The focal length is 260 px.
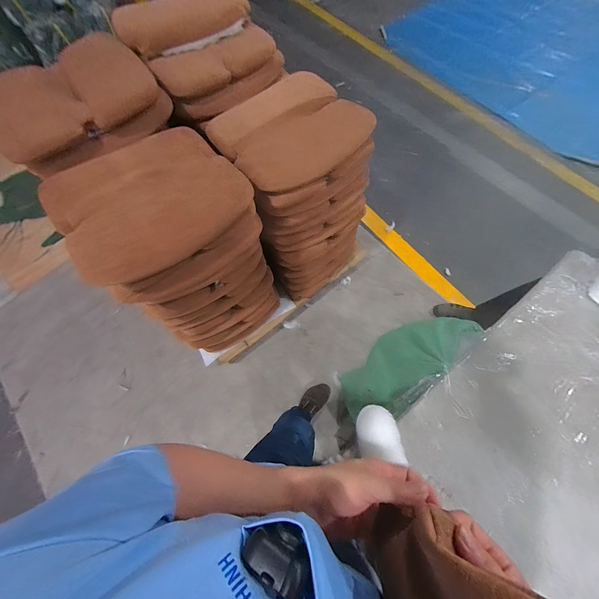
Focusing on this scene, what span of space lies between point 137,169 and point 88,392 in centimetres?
122.1

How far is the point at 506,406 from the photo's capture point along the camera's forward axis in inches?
22.50

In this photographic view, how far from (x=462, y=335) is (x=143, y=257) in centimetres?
86.4

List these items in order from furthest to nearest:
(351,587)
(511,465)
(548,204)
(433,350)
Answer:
(548,204) > (433,350) > (511,465) > (351,587)

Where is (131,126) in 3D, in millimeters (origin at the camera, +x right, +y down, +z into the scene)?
(-487, -502, 746)

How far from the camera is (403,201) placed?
1679 millimetres

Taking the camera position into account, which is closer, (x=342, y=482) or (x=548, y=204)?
(x=342, y=482)

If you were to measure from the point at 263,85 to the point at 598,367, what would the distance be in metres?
1.278

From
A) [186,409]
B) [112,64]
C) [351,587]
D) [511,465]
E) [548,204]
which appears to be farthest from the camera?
[548,204]

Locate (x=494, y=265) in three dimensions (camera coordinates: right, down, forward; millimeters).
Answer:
(1122, -196, 1482)

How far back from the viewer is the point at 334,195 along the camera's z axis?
34.59 inches

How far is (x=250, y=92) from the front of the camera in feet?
2.997

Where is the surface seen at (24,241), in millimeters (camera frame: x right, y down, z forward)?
(-1757, -369, 1641)

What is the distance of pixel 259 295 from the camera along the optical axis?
109.1cm

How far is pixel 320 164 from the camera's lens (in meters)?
0.779

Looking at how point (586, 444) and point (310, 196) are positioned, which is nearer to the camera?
point (586, 444)

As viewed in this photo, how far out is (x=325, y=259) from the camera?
1.230 metres

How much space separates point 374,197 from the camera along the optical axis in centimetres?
170.9

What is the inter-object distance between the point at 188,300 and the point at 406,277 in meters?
1.207

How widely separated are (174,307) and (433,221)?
1.558 metres

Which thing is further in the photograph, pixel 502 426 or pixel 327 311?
pixel 327 311

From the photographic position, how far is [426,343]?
2.446ft

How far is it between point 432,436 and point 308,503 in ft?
1.304
